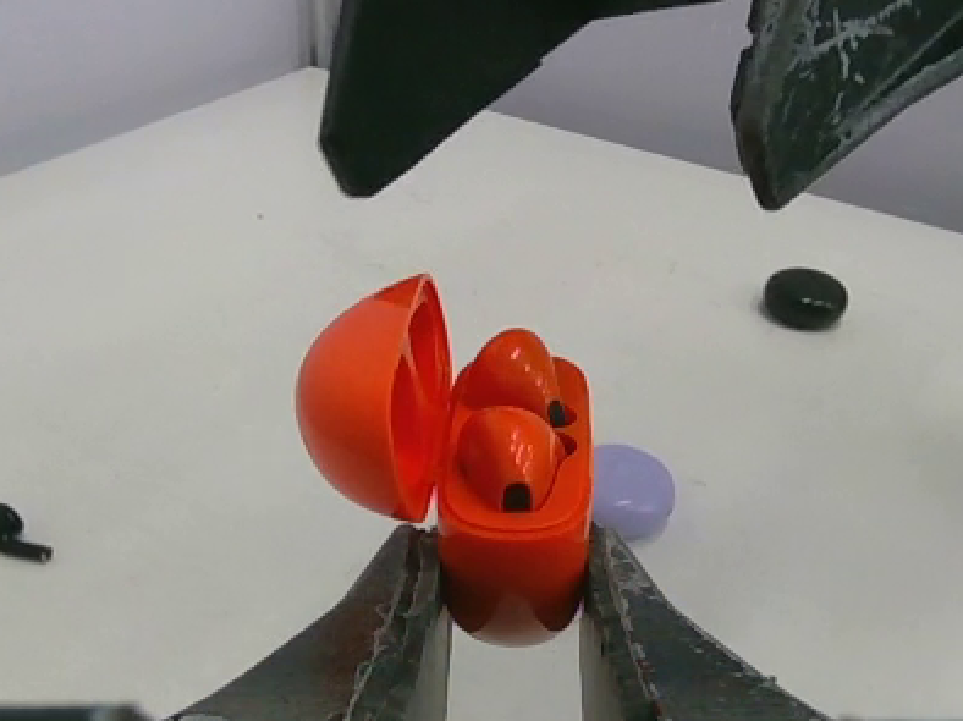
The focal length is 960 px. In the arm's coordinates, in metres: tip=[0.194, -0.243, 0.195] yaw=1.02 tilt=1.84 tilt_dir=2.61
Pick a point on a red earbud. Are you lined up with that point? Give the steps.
Red earbud: pixel (512, 370)
Going straight down, the gripper lands at: (517, 550)
Gap right in the picture ~ -0.002 m
Gap up in the picture ~ 0.002 m
Picture right, in the arm's axes = (cos(yaw), sin(yaw)) = (cos(1.02), sin(1.02)) = (0.523, 0.852)
Picture up, in the arm's axes = (-sin(yaw), cos(yaw)) = (-0.852, 0.523)
Move = gap right * picture right + gap up * picture up = -0.002 * (0.523, 0.852) + 0.002 * (-0.852, 0.523) = (-0.003, -0.001) m
Target = tip + move = (0.194, -0.243) + (-0.003, -0.001) = (0.191, -0.244) m
Distance to move = sqrt((-0.003)**2 + (-0.001)**2) = 0.003 m
Lined up (within 0.02 m)? 0.003 < 0.02, so yes
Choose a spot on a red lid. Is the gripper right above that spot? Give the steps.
Red lid: pixel (377, 370)
Going straight down, the gripper lands at: (517, 550)
Gap right in the picture ~ -0.019 m
Gap up in the picture ~ -0.008 m (measured parallel to the ground, though from here the point appears above the landing spot)
Picture right, in the arm's axes = (cos(yaw), sin(yaw)) = (cos(1.02), sin(1.02)) = (0.523, 0.852)
Picture up, in the arm's axes = (-sin(yaw), cos(yaw)) = (-0.852, 0.523)
Move = gap right * picture right + gap up * picture up = -0.019 * (0.523, 0.852) + (-0.008) * (-0.852, 0.523) = (-0.003, -0.020) m
Target = tip + move = (0.194, -0.243) + (-0.003, -0.020) = (0.191, -0.263) m
Distance to move = sqrt((-0.003)**2 + (-0.020)**2) = 0.02022 m
Lined up (within 0.02 m)? 0.02022 >= 0.02, so no
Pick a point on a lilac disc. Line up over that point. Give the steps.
Lilac disc: pixel (631, 485)
Going straight down, the gripper lands at: (517, 550)
Gap right in the picture ~ 0.053 m
Gap up in the picture ~ 0.211 m
Picture right, in the arm's axes = (cos(yaw), sin(yaw)) = (cos(1.02), sin(1.02)) = (0.523, 0.852)
Picture up, in the arm's axes = (-sin(yaw), cos(yaw)) = (-0.852, 0.523)
Move = gap right * picture right + gap up * picture up = 0.053 * (0.523, 0.852) + 0.211 * (-0.852, 0.523) = (-0.152, 0.156) m
Target = tip + move = (0.194, -0.243) + (-0.152, 0.156) = (0.042, -0.087) m
Distance to move = sqrt((-0.152)**2 + 0.156**2) = 0.218 m
Lined up to begin with (within 0.02 m)? 0.218 >= 0.02, so no
